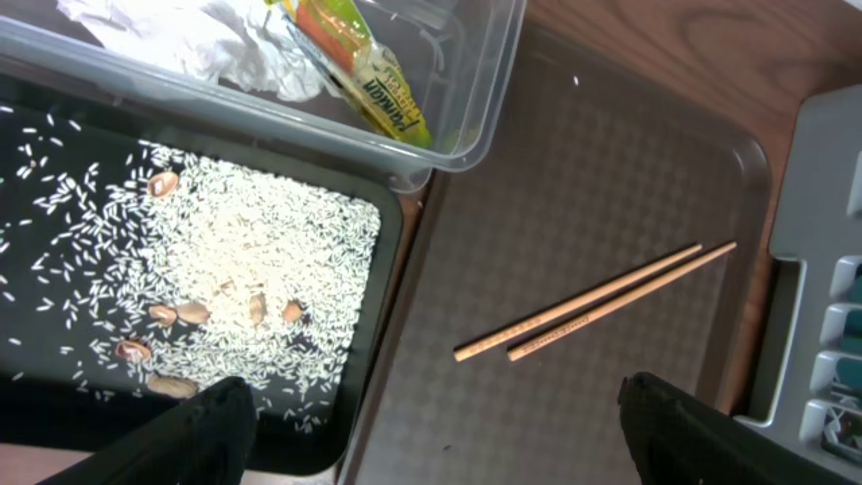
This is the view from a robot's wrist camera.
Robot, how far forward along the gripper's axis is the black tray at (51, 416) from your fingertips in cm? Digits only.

11.4

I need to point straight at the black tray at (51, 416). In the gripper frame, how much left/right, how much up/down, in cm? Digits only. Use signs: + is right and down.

[-22.7, 13.4]

